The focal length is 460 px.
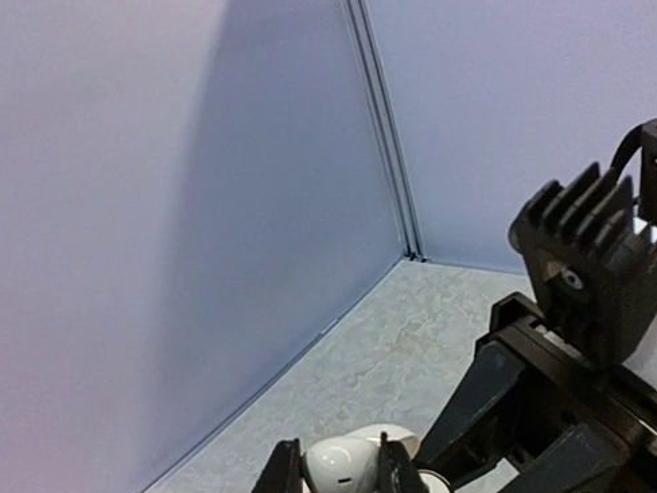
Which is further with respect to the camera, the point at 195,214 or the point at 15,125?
the point at 195,214

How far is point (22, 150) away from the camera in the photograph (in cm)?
41.5

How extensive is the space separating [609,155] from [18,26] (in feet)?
2.711

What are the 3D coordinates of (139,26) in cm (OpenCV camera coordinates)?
(-23.9, -27.2, 49.5)

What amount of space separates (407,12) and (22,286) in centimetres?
72.4

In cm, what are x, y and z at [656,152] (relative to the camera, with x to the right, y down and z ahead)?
(13.3, -3.7, 15.1)

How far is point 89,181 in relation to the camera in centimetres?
48.2

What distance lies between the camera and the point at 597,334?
0.110m

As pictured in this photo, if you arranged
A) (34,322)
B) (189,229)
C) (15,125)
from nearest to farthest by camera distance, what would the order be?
(15,125) → (34,322) → (189,229)

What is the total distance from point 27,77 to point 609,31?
758 millimetres

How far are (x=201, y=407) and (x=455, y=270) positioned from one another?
513mm

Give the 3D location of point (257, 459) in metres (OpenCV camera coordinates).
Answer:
(-0.095, 0.285, 0.562)

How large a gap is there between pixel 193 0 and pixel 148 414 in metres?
0.564

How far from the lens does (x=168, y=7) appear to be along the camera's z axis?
1.703ft

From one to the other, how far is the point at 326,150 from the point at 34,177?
47.5 cm

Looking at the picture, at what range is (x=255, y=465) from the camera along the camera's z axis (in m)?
0.554

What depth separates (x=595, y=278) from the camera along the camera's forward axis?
0.092m

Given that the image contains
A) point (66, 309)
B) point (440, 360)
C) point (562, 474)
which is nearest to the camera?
point (562, 474)

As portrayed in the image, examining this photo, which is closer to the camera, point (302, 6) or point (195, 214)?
point (195, 214)

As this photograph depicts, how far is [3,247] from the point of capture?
41.2cm

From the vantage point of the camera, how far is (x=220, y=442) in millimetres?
606

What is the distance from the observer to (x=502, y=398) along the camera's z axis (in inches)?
5.78
